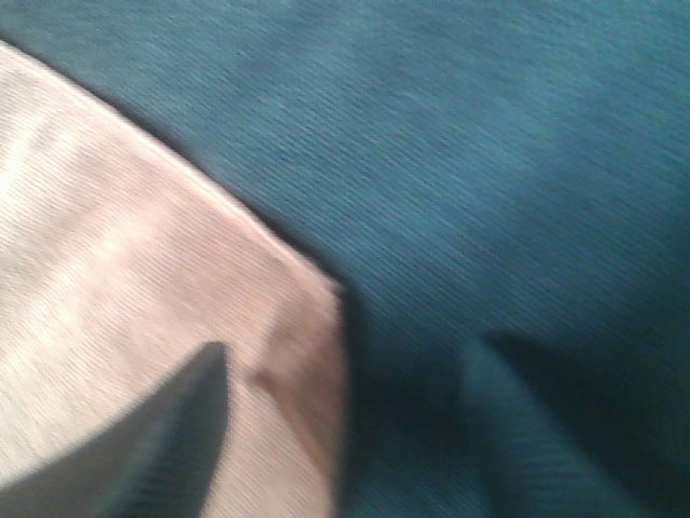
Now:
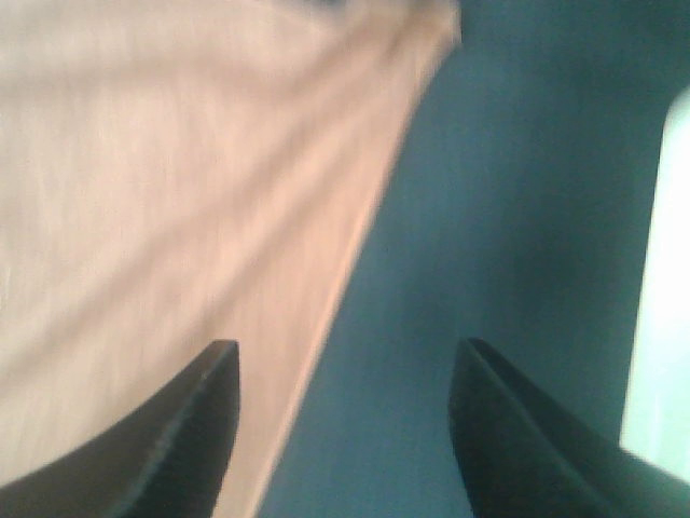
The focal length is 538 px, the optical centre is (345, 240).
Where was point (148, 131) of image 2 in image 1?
out of view
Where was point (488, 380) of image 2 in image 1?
on the gripper
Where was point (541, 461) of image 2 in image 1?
on the gripper
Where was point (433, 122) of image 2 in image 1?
out of view
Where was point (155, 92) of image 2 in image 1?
out of view
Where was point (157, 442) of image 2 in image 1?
on the gripper
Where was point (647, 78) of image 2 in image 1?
out of view
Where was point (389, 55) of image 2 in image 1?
out of view
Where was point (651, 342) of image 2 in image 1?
out of view
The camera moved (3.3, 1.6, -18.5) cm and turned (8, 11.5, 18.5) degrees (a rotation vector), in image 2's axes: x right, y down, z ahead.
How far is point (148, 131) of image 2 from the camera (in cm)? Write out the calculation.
Same point in image 1: out of view, so can't triangulate
Depth by eye ≈ 31.6 cm
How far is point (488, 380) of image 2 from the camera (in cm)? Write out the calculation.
Same point in image 1: it moves with the camera, so can't triangulate
Depth by eye ≈ 9.7 cm
